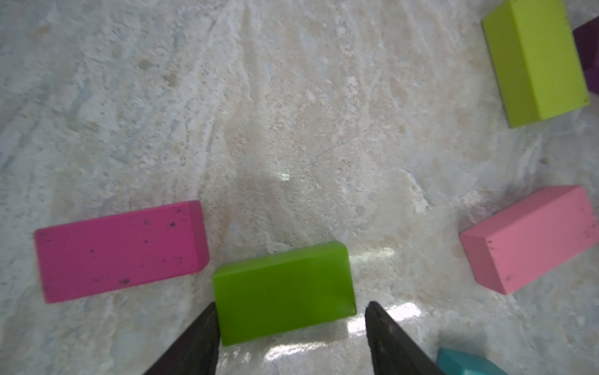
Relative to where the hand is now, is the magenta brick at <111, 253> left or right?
Left.
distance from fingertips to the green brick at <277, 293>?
13 mm.
